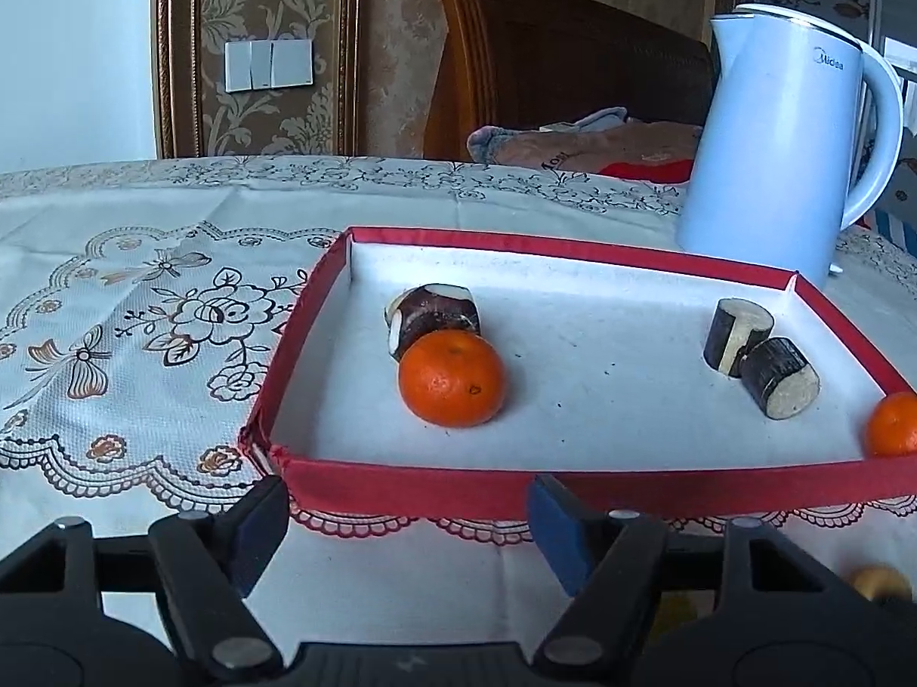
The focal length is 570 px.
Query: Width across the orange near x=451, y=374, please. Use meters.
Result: It measures about 0.043 m.
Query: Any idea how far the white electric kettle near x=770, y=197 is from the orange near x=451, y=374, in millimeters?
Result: Close to 333 mm.
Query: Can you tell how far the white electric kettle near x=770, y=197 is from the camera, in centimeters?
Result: I'd say 36.9 cm.
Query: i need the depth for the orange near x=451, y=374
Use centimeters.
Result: Estimated at 22.0 cm.
